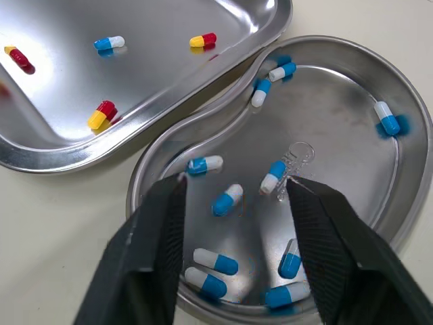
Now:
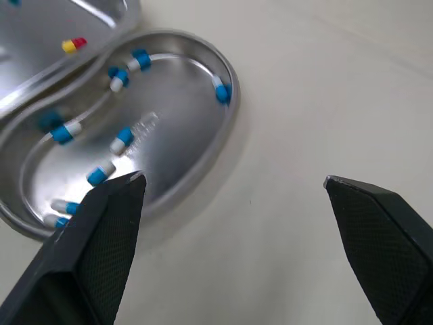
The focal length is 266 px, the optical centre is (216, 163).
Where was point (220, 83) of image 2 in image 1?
[389, 112]
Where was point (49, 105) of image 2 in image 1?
[192, 123]
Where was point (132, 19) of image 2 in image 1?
[285, 18]
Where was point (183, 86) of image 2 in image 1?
[335, 109]
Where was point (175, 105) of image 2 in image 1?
[329, 135]
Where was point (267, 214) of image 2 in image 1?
out of view
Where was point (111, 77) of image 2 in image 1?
[254, 90]
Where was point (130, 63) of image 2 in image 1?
[273, 73]
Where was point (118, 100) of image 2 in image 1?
[258, 119]
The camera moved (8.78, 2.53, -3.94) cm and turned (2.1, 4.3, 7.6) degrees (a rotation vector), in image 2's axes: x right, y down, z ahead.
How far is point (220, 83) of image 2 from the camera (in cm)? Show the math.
In image 1: (389, 112)
Lens distortion: small
Corrected for the turn = (389, 112) rotated by (-2.1, -4.3, -7.6) degrees = (354, 104)
Disparity in x = 354 − 220 = 134 px
Pixels from centre = 354 − 216 = 138 px
Depth = (focal length × move right − pixels from centre × move ahead) ÷ disparity = (266 × 8.78 − 138 × (-3.94)) ÷ 134 = (2335.48 − (-543.72)) ÷ 134 = 2879.2 ÷ 134 = 21.5 cm
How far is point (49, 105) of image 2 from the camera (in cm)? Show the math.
In image 1: (192, 123)
Lens distortion: small
Corrected for the turn = (192, 123) rotated by (-2.1, -4.3, -7.6) degrees = (167, 137)
Disparity in x = 167 − 49 = 118 px
Pixels from centre = 167 − 216 = -49 px
Depth = (focal length × move right − pixels from centre × move ahead) ÷ disparity = (266 × 8.78 − (-49) × (-3.94)) ÷ 118 = (2335.48 − 193.06) ÷ 118 = 2142.42 ÷ 118 = 18.2 cm
